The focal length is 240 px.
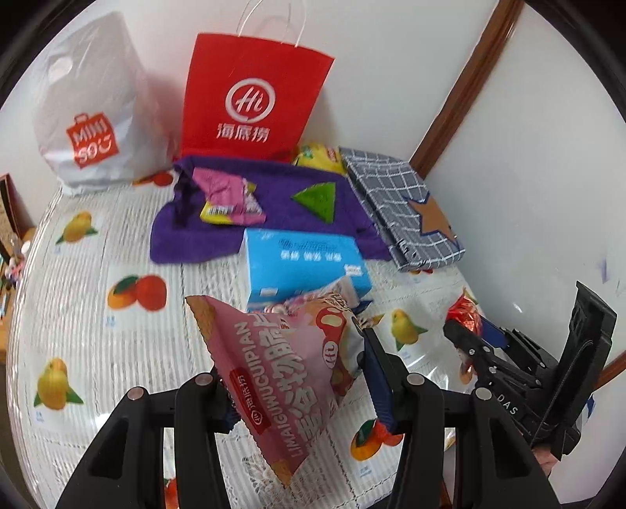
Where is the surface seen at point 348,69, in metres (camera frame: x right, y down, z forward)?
(0.092, -0.469, 0.404)

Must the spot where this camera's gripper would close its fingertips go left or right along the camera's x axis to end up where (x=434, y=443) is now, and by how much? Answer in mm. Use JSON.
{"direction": "right", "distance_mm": 33}

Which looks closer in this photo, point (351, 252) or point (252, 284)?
point (252, 284)

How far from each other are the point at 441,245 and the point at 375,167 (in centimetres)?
25.3

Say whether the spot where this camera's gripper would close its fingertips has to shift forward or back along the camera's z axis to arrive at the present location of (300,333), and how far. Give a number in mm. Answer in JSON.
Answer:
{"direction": "back", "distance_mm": 40}

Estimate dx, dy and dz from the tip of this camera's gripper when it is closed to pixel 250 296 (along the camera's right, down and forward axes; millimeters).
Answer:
(-61, -9, 116)

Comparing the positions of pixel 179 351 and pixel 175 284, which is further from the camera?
pixel 175 284

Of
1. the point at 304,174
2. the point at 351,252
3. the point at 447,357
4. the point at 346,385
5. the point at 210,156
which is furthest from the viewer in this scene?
the point at 304,174

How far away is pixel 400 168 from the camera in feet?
1.88

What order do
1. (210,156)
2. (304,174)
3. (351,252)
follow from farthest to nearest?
(304,174) → (210,156) → (351,252)

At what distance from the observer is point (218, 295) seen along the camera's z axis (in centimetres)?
28.0

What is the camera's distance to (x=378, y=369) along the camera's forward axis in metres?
0.09

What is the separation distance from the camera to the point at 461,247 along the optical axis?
51.9 cm

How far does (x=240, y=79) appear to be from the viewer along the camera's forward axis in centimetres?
28.1

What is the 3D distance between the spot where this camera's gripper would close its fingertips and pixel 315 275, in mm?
148

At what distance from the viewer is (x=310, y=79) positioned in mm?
309

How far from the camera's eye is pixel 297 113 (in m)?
0.36

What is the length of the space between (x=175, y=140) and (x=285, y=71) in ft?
0.85

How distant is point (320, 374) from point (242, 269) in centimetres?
21.5

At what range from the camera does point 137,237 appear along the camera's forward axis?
0.915 ft

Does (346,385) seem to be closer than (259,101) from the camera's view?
Yes

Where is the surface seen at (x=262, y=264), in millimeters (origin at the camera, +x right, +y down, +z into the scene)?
(-50, -9, 258)

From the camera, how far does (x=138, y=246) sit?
0.27 m

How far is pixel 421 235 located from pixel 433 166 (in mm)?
354

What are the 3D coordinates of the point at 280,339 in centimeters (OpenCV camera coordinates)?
(-1.0, 2.4, 8.4)

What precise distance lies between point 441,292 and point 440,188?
412mm

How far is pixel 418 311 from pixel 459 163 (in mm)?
520
